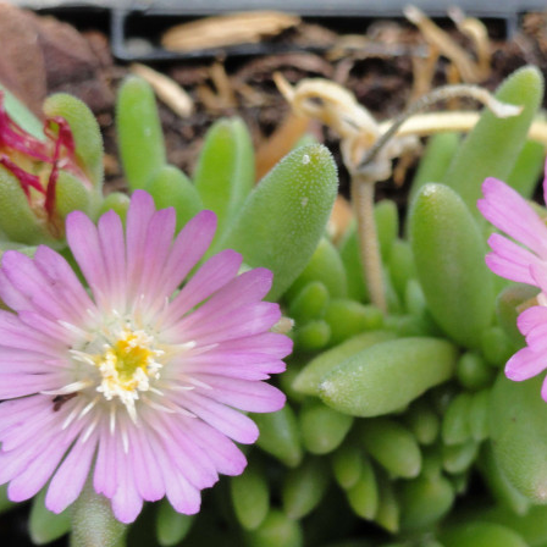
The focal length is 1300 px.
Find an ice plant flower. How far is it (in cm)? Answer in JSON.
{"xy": [123, 363], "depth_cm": 14.8}
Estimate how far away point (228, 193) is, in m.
0.168
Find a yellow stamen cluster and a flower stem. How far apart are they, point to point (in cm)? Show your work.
Yellow stamen cluster: pixel (127, 366), depth ≈ 14.8 cm
Flower stem: pixel (369, 238), depth ≈ 16.3 cm
Offset across the image ≈ 3.2 cm
Depth offset = 16.3 - 14.8 = 1.5 cm
Straight-line distance = √(offset across the image² + depth offset²) = √(3.2² + 1.5²) = 3.5 cm
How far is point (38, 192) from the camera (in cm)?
14.8
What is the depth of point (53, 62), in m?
0.197
